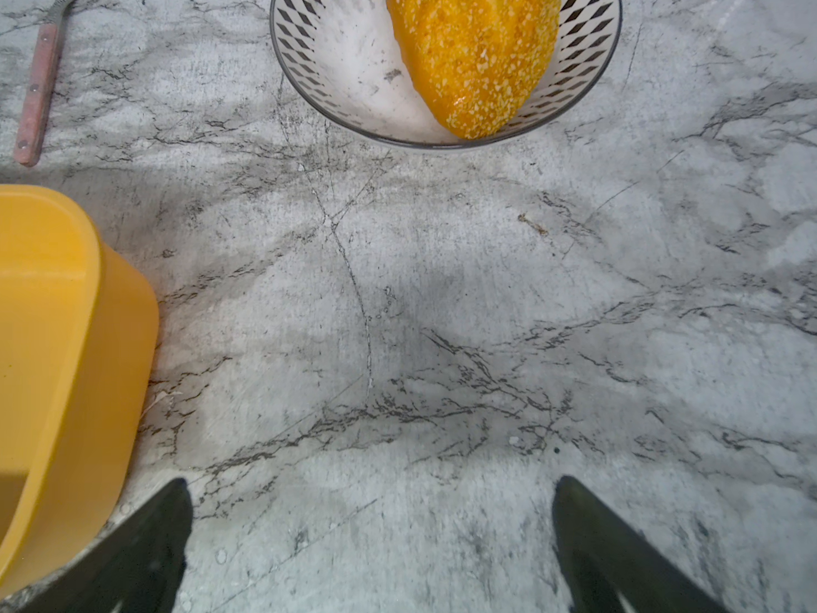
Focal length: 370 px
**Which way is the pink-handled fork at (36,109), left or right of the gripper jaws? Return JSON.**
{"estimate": "left"}

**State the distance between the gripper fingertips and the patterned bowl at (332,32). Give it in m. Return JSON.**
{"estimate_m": 0.280}

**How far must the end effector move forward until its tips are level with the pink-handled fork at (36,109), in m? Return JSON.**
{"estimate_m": 0.228}

